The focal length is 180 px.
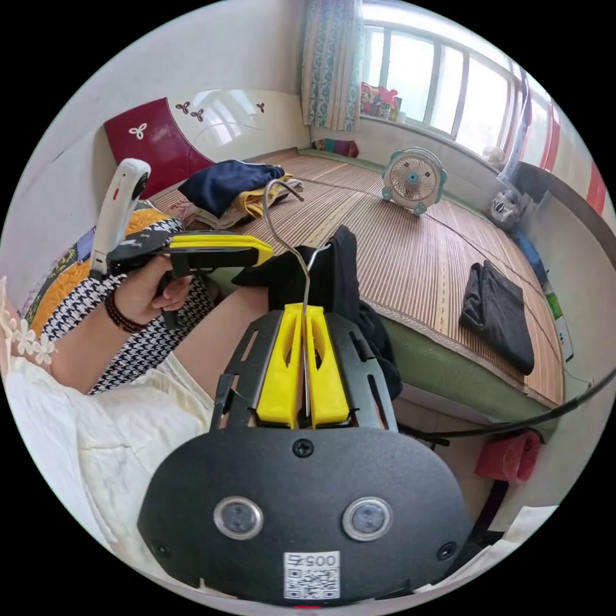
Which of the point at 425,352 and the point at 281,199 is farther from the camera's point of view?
the point at 281,199

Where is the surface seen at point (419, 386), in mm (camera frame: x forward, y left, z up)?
(513, -373, -257)

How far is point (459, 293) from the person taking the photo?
1.859 feet

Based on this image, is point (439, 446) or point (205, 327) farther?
point (439, 446)

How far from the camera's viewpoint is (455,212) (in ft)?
3.679

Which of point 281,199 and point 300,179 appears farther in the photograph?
point 300,179

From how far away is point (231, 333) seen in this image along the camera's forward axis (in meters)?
0.374

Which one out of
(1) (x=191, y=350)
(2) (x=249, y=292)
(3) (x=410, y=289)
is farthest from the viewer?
(3) (x=410, y=289)

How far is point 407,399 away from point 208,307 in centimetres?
129.5

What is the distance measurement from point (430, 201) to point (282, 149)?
165.2cm

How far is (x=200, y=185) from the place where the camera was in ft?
1.828

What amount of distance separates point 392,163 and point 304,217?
0.688 m

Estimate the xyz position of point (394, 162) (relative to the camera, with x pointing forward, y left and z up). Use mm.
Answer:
(799, -514, 901)

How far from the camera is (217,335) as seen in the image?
1.199 ft

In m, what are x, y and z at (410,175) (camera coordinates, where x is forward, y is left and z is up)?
(0.785, -0.596, 0.801)

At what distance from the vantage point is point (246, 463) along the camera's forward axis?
1.57 inches

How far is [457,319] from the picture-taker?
0.502 metres

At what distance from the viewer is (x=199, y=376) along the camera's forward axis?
12.90 inches

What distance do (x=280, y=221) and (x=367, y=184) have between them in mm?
902

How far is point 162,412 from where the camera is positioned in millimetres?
237

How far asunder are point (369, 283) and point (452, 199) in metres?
1.935

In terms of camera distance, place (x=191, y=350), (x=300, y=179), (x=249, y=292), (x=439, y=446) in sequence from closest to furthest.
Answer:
(x=191, y=350) → (x=249, y=292) → (x=439, y=446) → (x=300, y=179)

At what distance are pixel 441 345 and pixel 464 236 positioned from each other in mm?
919
